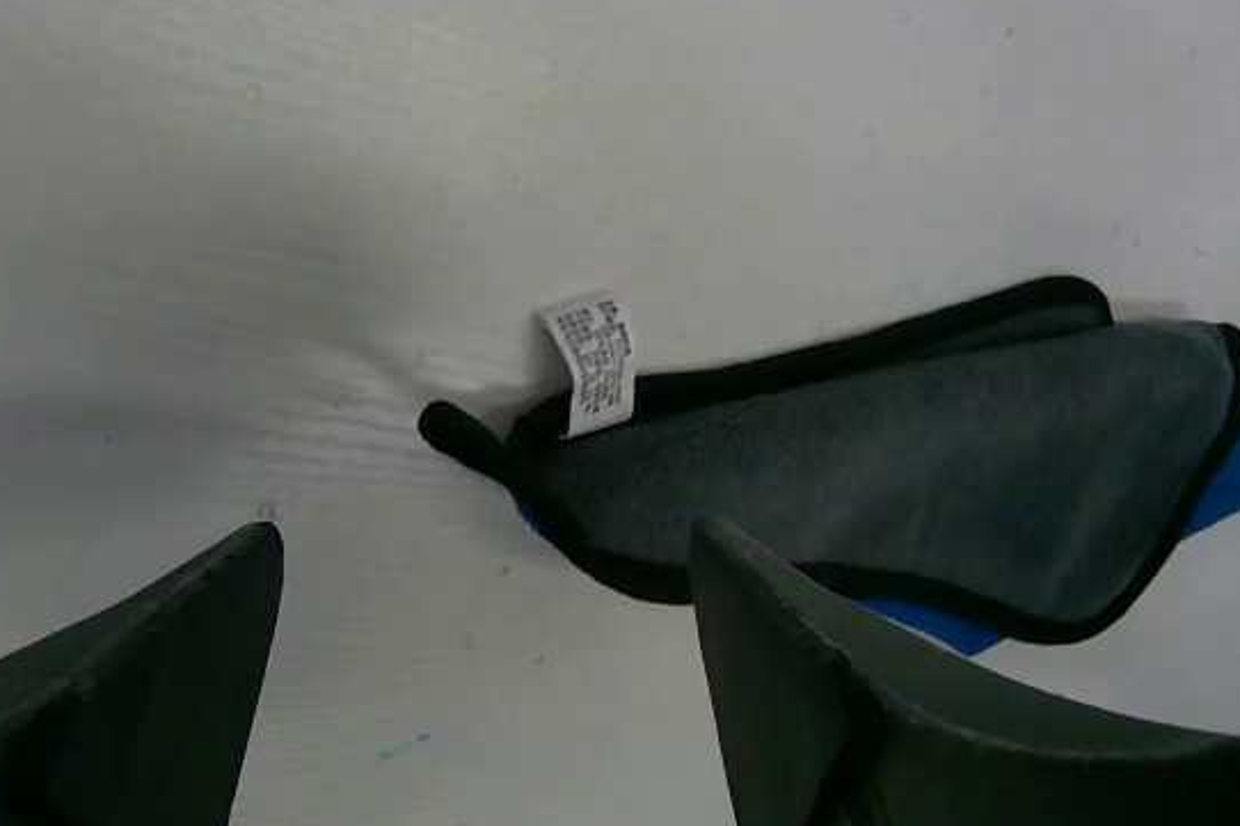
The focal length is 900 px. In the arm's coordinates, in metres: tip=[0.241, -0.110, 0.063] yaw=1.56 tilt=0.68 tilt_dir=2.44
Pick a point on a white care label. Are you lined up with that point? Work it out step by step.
White care label: pixel (591, 330)
Spot straight below the gripper: (373, 413)
Error right in the image ~ 0.056 m
Error up in the image ~ 0.013 m
Image right, in the arm's axes = (cos(yaw), sin(yaw)) = (cos(1.56), sin(1.56)) = (0.011, 1.000)
Image up, in the arm's axes = (-sin(yaw), cos(yaw)) = (-1.000, 0.011)
Move = error right * image right + error up * image up = 0.056 * (0.011, 1.000) + 0.013 * (-1.000, 0.011) = (-0.012, 0.056) m
Target = tip + move = (0.241, -0.110) + (-0.012, 0.056) = (0.229, -0.054) m
Distance to move = sqrt((-0.012)**2 + 0.056**2) = 0.057 m
Lined up (within 0.02 m)? 0.057 >= 0.02, so no
